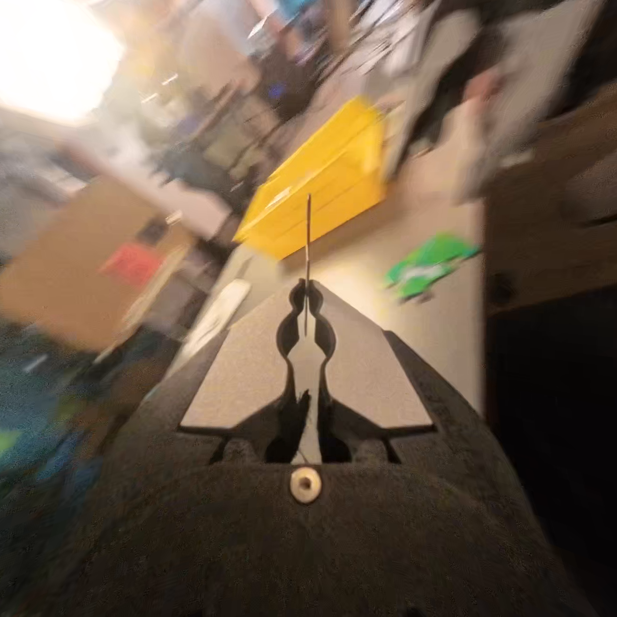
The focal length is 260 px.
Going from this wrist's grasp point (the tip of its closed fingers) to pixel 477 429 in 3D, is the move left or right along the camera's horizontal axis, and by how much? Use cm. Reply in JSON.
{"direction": "right", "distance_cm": 4.2}

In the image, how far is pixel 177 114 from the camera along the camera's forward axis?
199.5 cm

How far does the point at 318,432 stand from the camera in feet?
0.886

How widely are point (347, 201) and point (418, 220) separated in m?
0.136

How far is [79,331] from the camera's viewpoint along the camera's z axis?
514 millimetres

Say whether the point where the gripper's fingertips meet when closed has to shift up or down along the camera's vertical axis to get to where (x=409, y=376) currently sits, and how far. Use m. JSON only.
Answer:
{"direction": "down", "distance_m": 0.036}

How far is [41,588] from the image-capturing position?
2.339 metres

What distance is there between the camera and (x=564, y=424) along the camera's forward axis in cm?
20.0

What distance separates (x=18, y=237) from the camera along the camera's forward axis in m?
3.039

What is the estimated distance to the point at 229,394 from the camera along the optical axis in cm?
7.2

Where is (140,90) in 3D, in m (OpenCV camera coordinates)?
(-2.301, -2.993, 3.554)

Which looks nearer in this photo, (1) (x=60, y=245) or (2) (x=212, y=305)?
(1) (x=60, y=245)

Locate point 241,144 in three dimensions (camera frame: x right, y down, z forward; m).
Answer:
(-0.799, -1.946, 3.070)

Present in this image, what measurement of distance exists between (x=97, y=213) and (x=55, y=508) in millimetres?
4122

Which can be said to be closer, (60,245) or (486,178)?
(486,178)

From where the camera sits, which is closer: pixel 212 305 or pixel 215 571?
pixel 215 571

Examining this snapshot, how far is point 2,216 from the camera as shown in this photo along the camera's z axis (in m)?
2.978

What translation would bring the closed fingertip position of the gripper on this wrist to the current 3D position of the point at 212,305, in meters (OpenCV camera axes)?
(-0.281, 0.005, 0.609)

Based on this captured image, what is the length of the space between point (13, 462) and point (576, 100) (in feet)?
16.713

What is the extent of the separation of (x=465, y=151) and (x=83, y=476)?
4.240 m

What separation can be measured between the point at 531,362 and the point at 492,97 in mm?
216

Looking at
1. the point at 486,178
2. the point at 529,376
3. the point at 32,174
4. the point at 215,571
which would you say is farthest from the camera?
the point at 32,174

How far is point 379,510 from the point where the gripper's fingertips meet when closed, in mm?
118

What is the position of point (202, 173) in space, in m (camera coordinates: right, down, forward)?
(-1.070, -1.365, 2.609)

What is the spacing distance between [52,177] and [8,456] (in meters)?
3.424

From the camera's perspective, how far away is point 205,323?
2.296ft

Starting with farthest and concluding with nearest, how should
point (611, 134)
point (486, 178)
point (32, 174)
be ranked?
point (32, 174) → point (611, 134) → point (486, 178)
